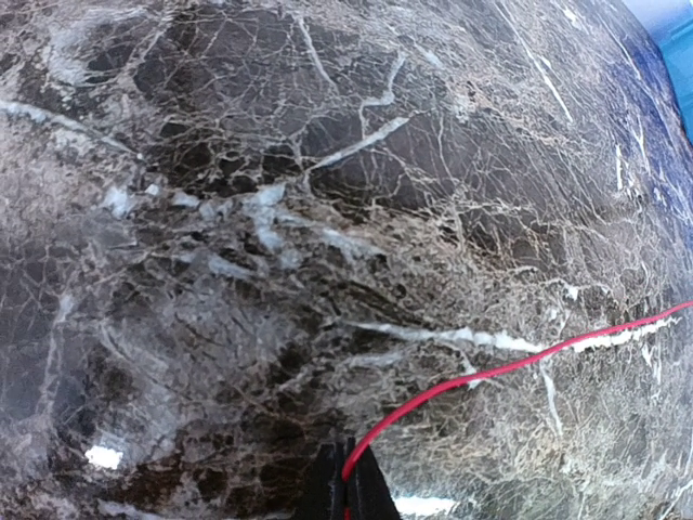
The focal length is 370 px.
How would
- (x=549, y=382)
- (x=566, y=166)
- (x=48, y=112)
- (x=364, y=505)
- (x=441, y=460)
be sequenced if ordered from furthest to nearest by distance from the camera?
(x=566, y=166), (x=549, y=382), (x=441, y=460), (x=48, y=112), (x=364, y=505)

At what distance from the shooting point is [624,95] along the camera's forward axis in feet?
0.73

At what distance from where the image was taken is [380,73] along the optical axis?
12.8 cm

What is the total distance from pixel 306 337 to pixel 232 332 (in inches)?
0.82

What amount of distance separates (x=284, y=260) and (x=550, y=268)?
0.11 meters

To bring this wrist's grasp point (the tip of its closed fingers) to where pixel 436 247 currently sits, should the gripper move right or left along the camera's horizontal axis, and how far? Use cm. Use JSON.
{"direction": "right", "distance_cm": 3.1}

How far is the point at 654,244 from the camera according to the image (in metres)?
0.19

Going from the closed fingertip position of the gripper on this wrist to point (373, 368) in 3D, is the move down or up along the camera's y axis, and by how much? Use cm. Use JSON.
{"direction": "up", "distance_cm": 2.2}

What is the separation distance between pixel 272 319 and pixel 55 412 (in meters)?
0.07

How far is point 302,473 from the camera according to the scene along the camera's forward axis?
95 millimetres

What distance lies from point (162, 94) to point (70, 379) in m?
0.09

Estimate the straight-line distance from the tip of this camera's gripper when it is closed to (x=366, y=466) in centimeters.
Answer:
1.7

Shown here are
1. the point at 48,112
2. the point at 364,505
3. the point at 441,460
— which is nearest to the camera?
the point at 364,505

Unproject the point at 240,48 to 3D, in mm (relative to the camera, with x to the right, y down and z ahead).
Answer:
(-33, -73, 110)

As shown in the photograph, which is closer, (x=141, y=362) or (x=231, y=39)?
(x=141, y=362)

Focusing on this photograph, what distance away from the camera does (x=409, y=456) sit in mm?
106

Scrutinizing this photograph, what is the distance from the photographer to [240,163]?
0.340ft

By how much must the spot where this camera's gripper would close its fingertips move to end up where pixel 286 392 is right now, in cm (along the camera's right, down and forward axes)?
(-1.6, -1.8, 0.4)

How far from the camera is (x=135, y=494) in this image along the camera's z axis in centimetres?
7.7

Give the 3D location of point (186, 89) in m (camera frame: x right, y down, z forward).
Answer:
(-0.047, -0.054, 0.101)

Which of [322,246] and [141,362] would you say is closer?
[141,362]

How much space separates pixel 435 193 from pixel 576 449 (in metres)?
0.14

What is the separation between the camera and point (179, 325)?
0.296ft

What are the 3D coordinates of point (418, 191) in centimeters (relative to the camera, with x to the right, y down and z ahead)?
(2.8, -2.4, 12.3)

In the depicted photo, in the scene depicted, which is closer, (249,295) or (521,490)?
(249,295)

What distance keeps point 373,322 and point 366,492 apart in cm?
5.2

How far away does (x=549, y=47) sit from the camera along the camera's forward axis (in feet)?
0.61
